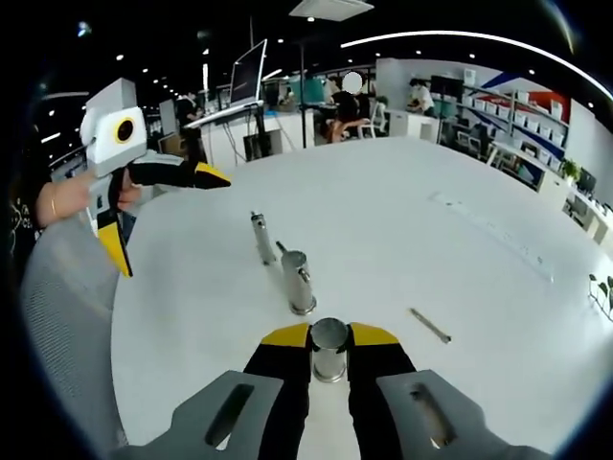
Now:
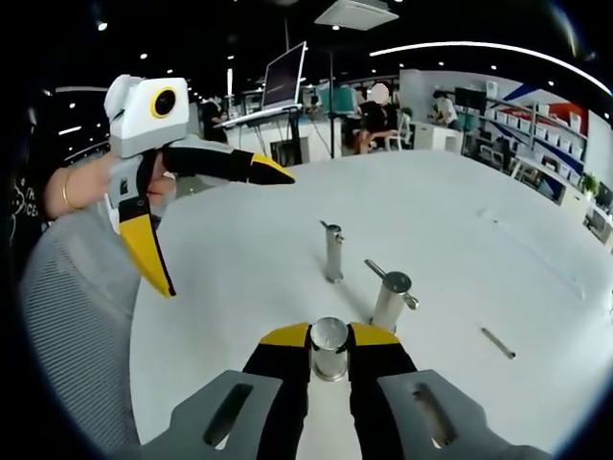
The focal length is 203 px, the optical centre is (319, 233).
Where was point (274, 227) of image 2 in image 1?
[228, 221]
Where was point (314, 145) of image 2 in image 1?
[287, 136]
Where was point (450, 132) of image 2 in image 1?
[426, 120]
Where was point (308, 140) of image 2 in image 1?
[281, 131]
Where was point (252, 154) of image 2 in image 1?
[196, 164]
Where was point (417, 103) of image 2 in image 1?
[393, 92]
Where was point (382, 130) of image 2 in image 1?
[354, 120]
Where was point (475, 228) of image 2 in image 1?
[424, 212]
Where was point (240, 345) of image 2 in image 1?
[193, 321]
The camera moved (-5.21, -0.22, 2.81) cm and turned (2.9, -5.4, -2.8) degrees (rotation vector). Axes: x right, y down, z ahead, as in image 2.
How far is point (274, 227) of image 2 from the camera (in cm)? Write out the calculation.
Match in image 1: (228, 221)
Lens distortion: too large to triangulate
Depth by eye ≈ 29.3 cm
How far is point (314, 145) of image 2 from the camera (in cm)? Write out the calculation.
Match in image 1: (287, 136)
Lens distortion: too large to triangulate
Depth by eye ≈ 192.5 cm
